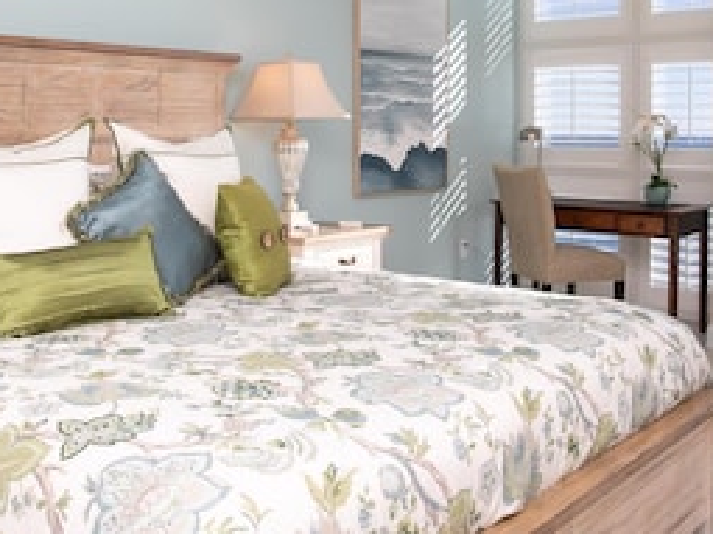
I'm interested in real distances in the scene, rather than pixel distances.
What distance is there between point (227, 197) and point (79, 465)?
150 cm

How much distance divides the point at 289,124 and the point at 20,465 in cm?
289

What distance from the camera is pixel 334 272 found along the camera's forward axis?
3168 millimetres

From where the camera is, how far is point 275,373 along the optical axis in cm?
182

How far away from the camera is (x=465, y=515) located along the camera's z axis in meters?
1.68

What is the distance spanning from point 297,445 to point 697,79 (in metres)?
4.85

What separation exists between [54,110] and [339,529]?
230 cm

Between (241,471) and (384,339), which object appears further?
(384,339)

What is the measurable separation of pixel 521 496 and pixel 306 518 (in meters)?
0.64

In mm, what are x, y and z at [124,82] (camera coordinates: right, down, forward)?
(-933, -741, 3405)

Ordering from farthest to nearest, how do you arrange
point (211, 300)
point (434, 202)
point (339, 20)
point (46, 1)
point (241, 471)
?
point (434, 202) > point (339, 20) > point (46, 1) > point (211, 300) > point (241, 471)

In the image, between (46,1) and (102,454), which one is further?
(46,1)

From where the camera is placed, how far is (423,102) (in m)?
5.25

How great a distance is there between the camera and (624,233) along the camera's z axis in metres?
5.29

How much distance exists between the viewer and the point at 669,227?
5.08m

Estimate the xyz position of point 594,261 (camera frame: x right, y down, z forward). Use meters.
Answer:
(1.30, -0.06, 5.12)

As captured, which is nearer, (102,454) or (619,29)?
(102,454)

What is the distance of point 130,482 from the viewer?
1291 millimetres

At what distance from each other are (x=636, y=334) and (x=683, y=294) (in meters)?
3.55

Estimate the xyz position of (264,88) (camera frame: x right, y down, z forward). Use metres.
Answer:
(-0.42, -0.80, 3.86)

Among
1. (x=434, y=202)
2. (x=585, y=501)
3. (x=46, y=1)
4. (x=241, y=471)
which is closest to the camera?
(x=241, y=471)

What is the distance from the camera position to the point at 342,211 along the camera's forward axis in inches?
188

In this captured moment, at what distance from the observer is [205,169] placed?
9.57 ft
